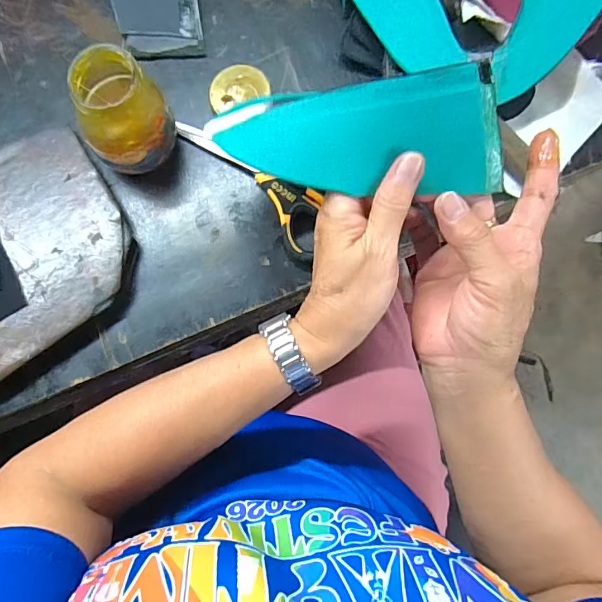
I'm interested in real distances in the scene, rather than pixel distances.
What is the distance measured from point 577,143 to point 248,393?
363 mm

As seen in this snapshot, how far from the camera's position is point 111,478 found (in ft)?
0.842

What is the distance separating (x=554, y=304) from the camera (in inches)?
48.00

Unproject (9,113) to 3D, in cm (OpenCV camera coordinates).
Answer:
(-26.5, -17.0, 39.5)

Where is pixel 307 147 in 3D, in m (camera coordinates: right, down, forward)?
(0.002, -0.087, 0.263)

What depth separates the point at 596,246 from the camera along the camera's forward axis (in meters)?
1.215

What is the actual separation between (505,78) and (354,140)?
20.6cm

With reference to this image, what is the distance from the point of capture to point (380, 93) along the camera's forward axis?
0.835 ft

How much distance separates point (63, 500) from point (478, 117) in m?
0.328

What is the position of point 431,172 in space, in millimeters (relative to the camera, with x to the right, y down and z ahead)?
(78, -78, 286)

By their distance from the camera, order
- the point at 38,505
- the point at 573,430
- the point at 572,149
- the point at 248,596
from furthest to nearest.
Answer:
the point at 573,430
the point at 572,149
the point at 38,505
the point at 248,596

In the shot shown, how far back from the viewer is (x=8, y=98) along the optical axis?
39.7 centimetres

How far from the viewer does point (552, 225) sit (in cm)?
128.0

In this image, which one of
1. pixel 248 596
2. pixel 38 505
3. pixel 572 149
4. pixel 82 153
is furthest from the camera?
pixel 572 149

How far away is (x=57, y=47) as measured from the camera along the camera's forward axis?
1.341ft

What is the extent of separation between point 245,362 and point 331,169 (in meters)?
0.127

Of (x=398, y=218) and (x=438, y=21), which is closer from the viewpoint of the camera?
(x=398, y=218)

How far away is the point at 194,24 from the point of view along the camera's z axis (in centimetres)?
41.5

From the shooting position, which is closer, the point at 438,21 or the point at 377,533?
the point at 377,533

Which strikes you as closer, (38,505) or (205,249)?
(38,505)

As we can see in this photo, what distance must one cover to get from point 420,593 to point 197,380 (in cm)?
16.9

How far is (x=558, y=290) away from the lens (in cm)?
122.0

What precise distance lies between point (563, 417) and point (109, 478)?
1.153 metres
